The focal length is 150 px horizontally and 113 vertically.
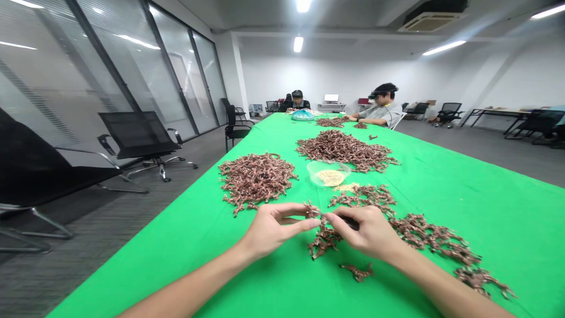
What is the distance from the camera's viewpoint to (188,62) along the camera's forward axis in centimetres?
530.2

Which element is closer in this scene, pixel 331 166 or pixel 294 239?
pixel 294 239

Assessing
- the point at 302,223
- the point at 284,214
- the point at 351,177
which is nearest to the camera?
the point at 302,223

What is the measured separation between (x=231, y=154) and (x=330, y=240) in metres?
0.626

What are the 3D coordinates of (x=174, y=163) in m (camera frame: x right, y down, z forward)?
(-1.416, 0.086, 2.089)

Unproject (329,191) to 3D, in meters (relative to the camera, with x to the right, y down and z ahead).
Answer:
(0.145, 0.132, 0.444)

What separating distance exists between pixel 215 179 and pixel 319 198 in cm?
34.6

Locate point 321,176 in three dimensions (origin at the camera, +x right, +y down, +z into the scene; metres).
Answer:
(0.137, 0.080, 0.512)

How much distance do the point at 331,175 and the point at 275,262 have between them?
0.346m

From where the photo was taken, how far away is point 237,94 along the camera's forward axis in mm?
4454

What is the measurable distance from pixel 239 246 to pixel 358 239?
0.552 ft

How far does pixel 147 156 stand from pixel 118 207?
834 mm

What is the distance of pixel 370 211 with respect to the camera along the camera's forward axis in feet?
0.702

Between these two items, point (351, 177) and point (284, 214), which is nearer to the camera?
point (284, 214)

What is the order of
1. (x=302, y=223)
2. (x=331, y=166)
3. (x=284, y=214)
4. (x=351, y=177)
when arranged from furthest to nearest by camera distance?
(x=331, y=166) → (x=351, y=177) → (x=284, y=214) → (x=302, y=223)

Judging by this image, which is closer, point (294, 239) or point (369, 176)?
point (294, 239)

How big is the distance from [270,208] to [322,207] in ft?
0.654

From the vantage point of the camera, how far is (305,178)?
51.8 centimetres

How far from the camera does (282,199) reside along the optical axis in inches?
16.39

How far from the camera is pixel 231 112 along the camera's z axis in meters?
2.391

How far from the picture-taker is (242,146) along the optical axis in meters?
0.868

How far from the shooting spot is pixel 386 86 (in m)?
1.568

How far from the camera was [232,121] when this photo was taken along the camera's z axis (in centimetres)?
234.8
